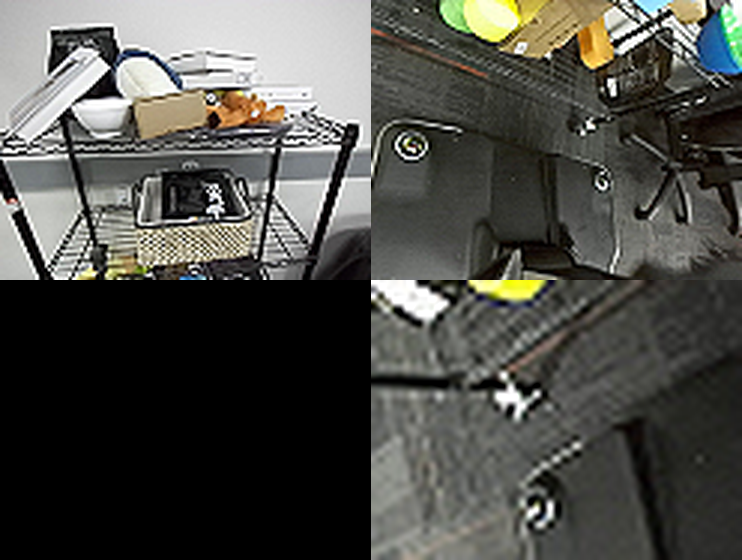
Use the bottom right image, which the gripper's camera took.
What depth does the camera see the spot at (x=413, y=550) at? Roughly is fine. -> 158 cm
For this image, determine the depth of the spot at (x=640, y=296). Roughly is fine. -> 104 cm
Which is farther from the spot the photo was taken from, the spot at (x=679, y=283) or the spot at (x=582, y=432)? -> the spot at (x=582, y=432)
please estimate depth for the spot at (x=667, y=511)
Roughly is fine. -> 72 cm
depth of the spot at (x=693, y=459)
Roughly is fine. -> 70 cm
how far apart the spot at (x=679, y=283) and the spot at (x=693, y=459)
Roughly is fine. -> 41 cm
